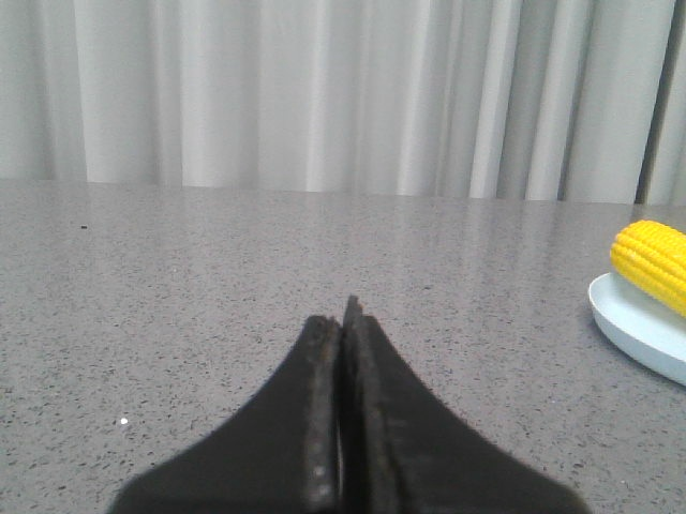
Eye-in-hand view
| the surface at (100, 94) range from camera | 707 millimeters |
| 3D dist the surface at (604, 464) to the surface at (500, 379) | 73 millimeters |
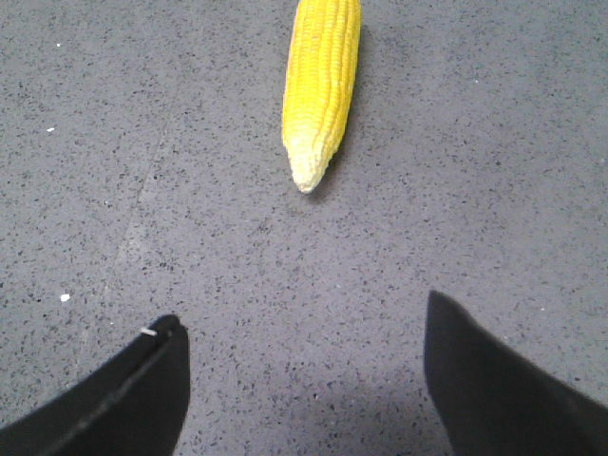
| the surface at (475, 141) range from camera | 336 millimeters |
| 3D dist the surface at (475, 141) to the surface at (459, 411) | 272 millimeters |
